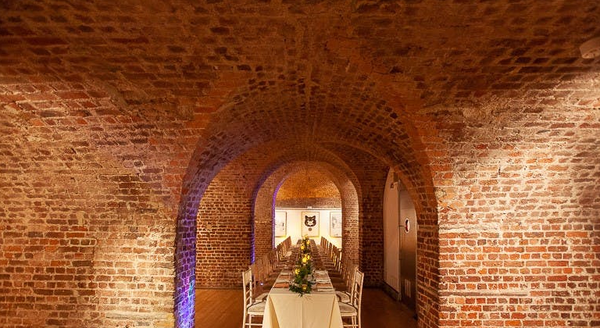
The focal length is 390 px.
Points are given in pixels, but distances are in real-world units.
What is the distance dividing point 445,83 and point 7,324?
234 inches

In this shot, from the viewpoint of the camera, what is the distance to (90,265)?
16.2ft

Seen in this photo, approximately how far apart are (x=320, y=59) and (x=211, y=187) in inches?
287

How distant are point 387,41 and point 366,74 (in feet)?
1.82

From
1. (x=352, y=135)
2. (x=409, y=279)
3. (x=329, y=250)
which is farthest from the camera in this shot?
(x=329, y=250)

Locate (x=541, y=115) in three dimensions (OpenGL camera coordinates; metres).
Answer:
(2.62, 0.53, -4.25)

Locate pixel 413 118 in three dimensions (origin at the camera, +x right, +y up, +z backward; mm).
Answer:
(1257, 504, -4343)

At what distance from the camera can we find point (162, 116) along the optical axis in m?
4.38

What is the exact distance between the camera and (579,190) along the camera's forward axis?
4.66 m

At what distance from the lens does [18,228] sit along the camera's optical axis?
506cm

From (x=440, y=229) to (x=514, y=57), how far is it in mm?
2099

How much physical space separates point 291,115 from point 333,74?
5.57 ft

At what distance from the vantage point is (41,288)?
496cm

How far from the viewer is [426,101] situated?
415 centimetres

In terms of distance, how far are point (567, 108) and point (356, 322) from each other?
4.17 metres

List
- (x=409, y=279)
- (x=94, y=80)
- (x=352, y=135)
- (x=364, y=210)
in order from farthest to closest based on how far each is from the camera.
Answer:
(x=364, y=210) > (x=409, y=279) > (x=352, y=135) > (x=94, y=80)

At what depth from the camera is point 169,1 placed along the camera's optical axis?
9.24 feet

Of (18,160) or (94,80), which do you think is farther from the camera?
(18,160)

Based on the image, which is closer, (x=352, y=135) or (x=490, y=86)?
(x=490, y=86)

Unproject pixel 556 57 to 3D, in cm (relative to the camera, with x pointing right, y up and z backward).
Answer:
(225, 93, -344)

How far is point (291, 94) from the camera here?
181 inches

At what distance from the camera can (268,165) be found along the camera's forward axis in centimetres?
1043

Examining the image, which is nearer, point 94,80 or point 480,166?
point 94,80
